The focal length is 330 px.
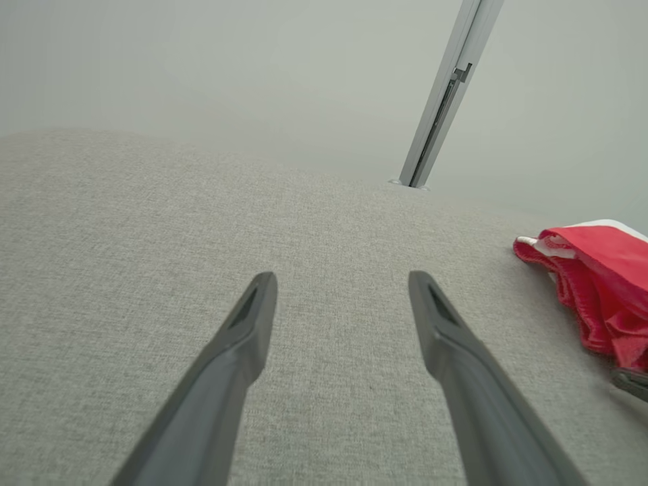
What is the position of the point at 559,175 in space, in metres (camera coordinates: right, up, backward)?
(0.575, 0.167, -0.761)

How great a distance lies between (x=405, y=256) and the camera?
0.278 meters

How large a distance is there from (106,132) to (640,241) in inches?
21.54

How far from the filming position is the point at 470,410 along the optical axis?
6.1 cm

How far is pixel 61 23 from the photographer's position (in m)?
0.618

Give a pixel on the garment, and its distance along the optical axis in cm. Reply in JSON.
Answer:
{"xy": [634, 297], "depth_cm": 19.6}

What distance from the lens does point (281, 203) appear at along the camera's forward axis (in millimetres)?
318

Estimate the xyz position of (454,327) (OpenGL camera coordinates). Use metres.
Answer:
(0.031, -0.020, -0.076)

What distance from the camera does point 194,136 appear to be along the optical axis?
73.7cm

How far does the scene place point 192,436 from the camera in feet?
0.190

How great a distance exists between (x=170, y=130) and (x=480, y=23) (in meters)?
0.650

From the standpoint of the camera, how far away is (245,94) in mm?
684

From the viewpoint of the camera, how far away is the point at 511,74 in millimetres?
645

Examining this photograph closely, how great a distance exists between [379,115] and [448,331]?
0.694 metres

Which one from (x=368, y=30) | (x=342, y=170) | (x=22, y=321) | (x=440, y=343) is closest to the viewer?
(x=440, y=343)

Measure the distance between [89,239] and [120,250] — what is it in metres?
0.025

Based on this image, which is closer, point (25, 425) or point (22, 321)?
point (25, 425)

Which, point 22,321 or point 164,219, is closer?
point 22,321
